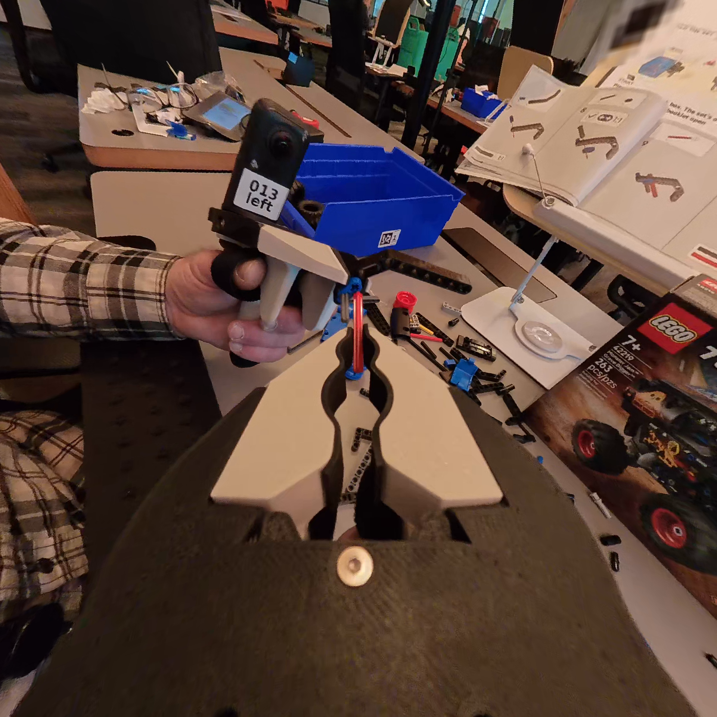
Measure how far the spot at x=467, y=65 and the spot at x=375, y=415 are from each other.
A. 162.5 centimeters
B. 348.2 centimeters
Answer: B
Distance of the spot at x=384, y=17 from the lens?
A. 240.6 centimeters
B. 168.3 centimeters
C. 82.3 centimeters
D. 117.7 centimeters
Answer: A
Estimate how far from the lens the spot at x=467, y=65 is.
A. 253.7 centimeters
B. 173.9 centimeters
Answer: A
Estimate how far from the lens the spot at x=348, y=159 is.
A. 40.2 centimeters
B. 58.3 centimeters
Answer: B
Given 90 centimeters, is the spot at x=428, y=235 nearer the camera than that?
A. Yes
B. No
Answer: A
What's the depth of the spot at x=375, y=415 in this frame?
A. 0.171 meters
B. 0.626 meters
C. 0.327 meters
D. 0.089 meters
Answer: C
